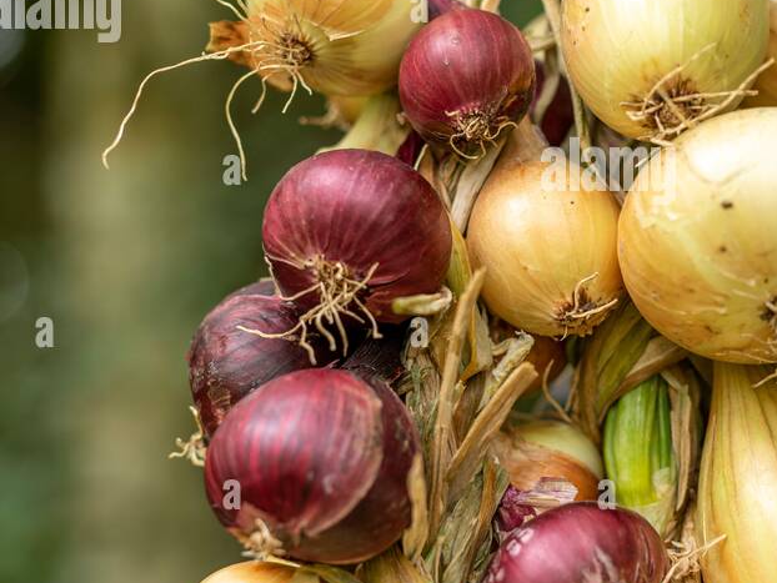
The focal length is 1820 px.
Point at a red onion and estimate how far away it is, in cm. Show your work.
Pixel: (314, 466)
Edges: (204, 480), (417, 448)
Size in pixels = √((417 - 204)² + (480 - 448)²) = 215 px
Real size ≈ 6.2 cm
Depth = focal length × real size / size in pixels = 1820 × 6.2 / 215 = 52.5 cm
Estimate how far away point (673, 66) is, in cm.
56.4
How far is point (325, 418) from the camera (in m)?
0.525
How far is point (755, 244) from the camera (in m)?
0.534
